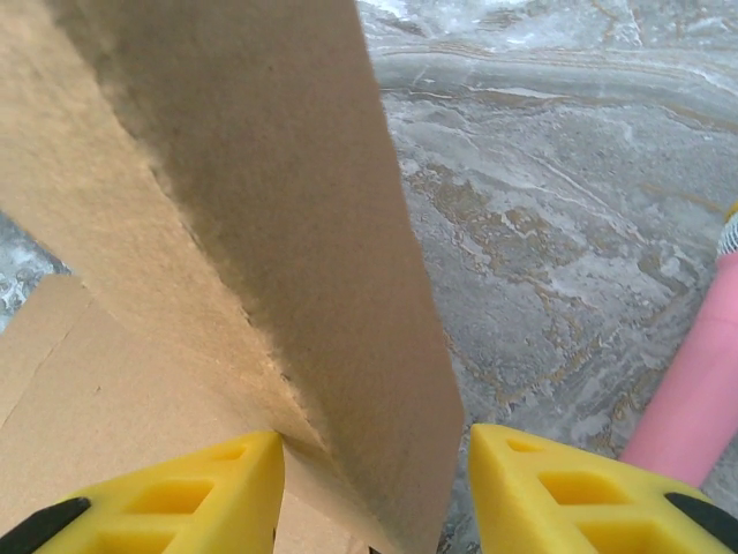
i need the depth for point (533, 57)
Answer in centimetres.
around 32.6 centimetres

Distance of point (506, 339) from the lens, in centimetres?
around 22.7 centimetres

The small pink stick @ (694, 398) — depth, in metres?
around 0.164 metres

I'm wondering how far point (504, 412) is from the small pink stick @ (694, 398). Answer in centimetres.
around 7.6 centimetres

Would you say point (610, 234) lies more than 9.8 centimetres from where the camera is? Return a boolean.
true

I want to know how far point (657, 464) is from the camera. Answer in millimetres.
around 161 millimetres

